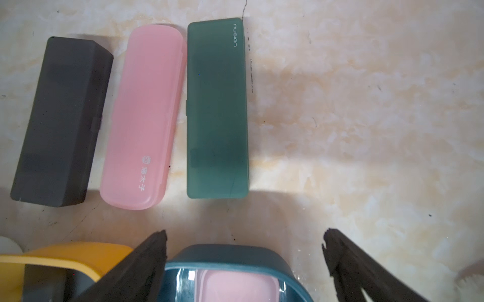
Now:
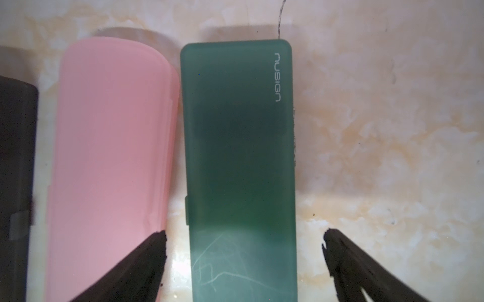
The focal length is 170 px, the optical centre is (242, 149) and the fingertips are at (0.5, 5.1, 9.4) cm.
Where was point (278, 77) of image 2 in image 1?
[235, 35]
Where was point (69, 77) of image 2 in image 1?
[132, 45]
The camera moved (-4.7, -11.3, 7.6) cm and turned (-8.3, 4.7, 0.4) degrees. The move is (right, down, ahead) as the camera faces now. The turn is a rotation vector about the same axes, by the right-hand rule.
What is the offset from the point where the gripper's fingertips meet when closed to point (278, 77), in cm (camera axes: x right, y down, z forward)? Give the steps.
Match in image 1: (235, 35)
Lens distortion: small, but non-square pixels can throw off triangulation
Depth ≈ 10.5 cm
Right of the camera ≈ 2.2 cm
Down from the camera ≈ -4.1 cm
From the fingertips = (right, down, depth) − fingertips = (2.2, -4.1, 10.5) − (0.5, 5.1, 9.4) = (1.7, -9.2, 1.1) cm
Between the fingers? no
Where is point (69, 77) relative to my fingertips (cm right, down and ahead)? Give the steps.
Match in image 1: (132, 45)
Lens distortion: small, but non-square pixels can throw off triangulation
Depth ≈ 11.6 cm
Right of the camera ≈ -11.9 cm
Down from the camera ≈ -4.6 cm
From the fingertips = (right, down, depth) − fingertips = (-11.9, -4.6, 11.6) − (0.5, 5.1, 9.4) = (-12.4, -9.7, 2.2) cm
Between the fingers? no
